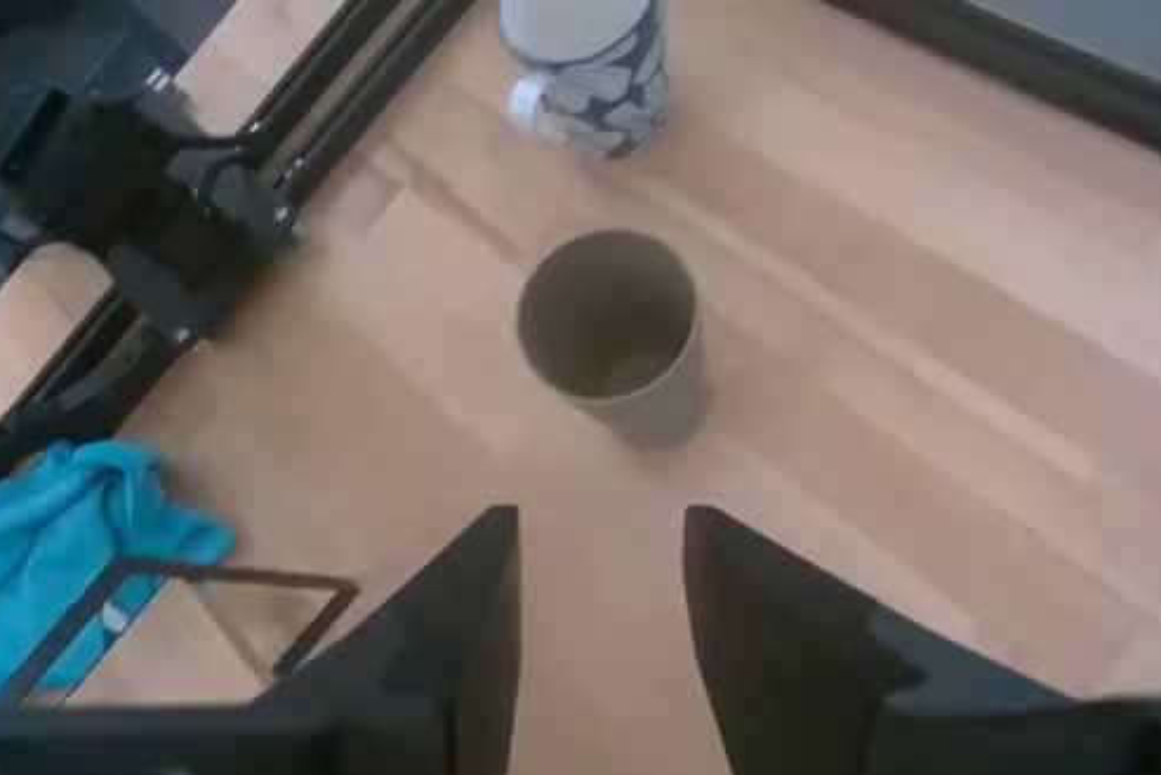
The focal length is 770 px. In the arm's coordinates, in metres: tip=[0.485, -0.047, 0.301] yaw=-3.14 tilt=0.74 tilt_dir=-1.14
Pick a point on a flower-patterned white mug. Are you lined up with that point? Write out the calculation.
Flower-patterned white mug: pixel (592, 93)
Spot straight below the gripper: (772, 632)
Offset right in the picture ≈ -0.063 m
Offset up in the picture ≈ 0.271 m
Picture right, in the arm's axes = (cos(yaw), sin(yaw)) = (cos(-3.14), sin(-3.14)) = (-1.000, -0.002)
Picture up, in the arm's axes = (-sin(yaw), cos(yaw)) = (0.002, -1.000)
Move = offset right * picture right + offset up * picture up = -0.063 * (-1.000, -0.002) + 0.271 * (0.002, -1.000) = (0.064, -0.271) m
Goal = tip + move = (0.485, -0.047) + (0.064, -0.271) = (0.549, -0.318) m
Distance to move = sqrt(0.064^2 + (-0.271)^2) = 0.278 m
Lined up (within 0.02 m)? 0.278 >= 0.02, so no
